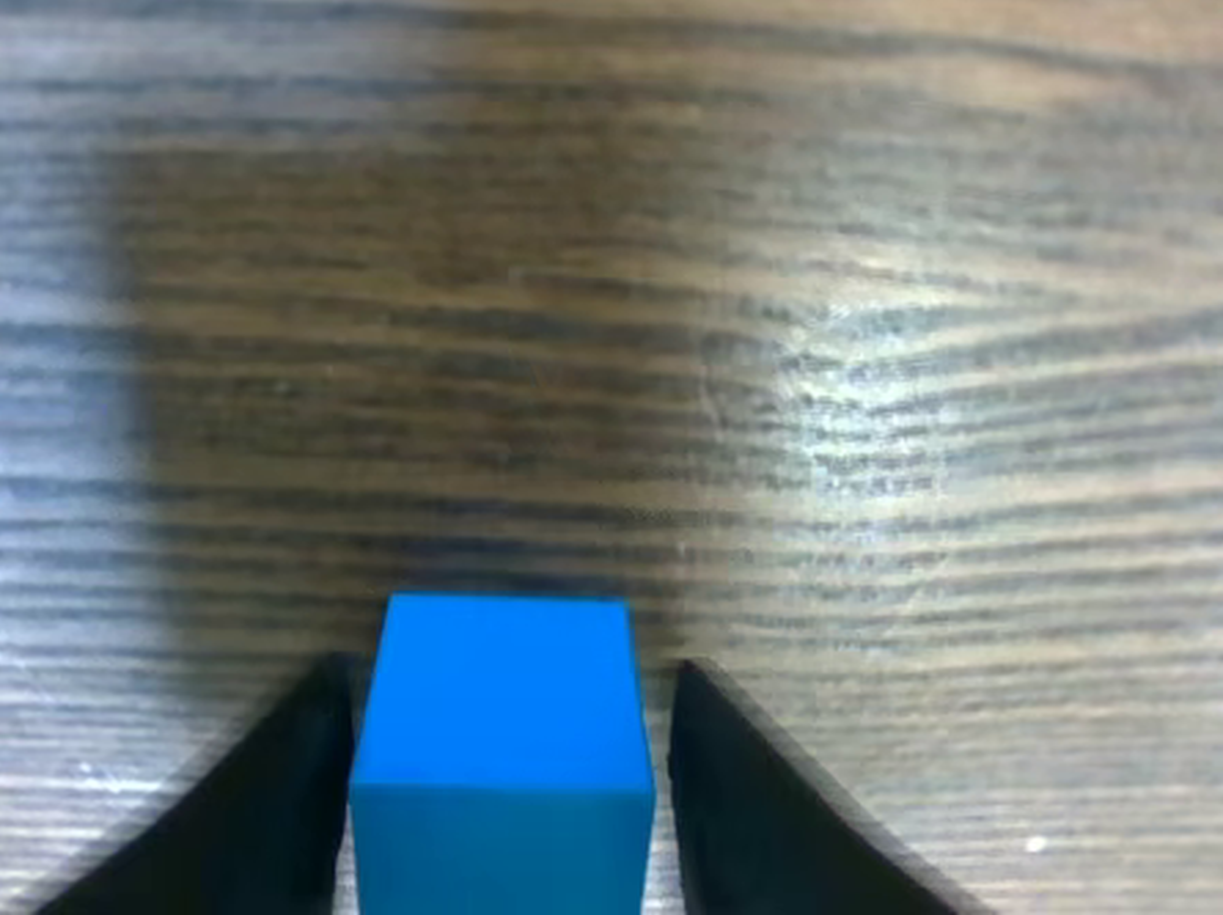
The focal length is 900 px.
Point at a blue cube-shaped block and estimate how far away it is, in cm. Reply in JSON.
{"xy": [498, 778], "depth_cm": 7.4}
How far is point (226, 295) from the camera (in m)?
0.084
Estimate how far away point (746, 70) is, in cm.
7.6
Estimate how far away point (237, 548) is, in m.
0.095
